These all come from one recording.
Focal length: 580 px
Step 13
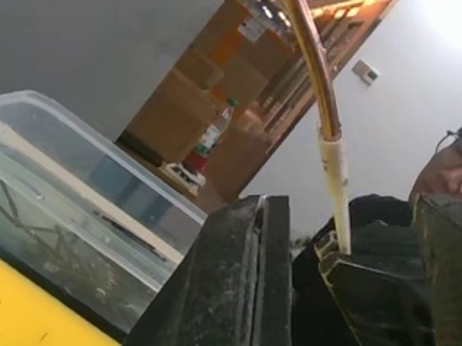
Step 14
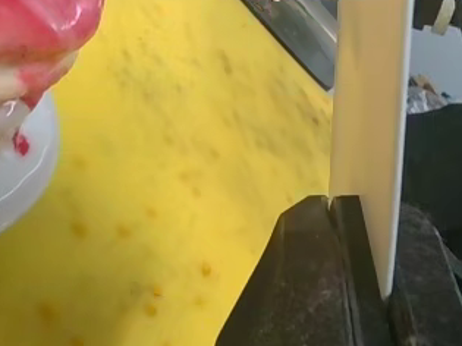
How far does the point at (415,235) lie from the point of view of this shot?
About 7.2 centimeters.

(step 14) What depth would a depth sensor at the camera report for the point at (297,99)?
About 40.2 centimeters.

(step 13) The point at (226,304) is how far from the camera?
About 6.6 centimeters.

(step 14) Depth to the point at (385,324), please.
About 6.0 centimeters.

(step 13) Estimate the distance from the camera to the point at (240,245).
About 7.6 centimeters.

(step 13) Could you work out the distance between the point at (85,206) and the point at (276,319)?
About 26.7 centimeters.

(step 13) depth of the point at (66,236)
About 31.9 centimeters.

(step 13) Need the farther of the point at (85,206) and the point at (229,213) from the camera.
The point at (85,206).

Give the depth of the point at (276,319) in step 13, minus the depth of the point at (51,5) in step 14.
-6.8 centimeters.

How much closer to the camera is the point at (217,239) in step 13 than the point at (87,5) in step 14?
7.2 centimeters.

